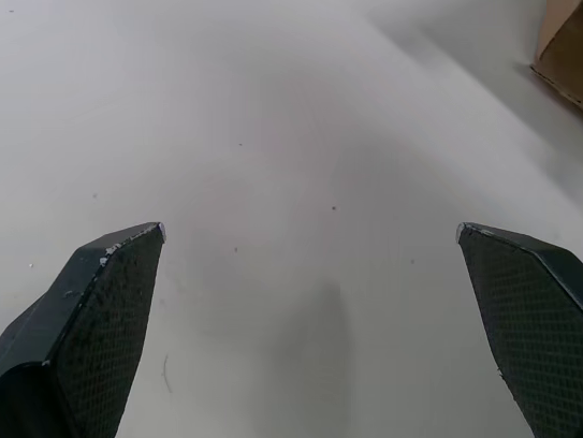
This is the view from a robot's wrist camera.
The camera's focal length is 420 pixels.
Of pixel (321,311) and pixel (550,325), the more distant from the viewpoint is pixel (321,311).
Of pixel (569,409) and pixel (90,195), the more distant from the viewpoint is pixel (90,195).
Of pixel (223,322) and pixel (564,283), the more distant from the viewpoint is pixel (223,322).
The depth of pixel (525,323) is 7.7 cm.
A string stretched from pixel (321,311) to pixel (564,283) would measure 6.3 cm.
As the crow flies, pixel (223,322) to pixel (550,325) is 7.4 cm.
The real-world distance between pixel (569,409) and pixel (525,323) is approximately 1.5 cm.
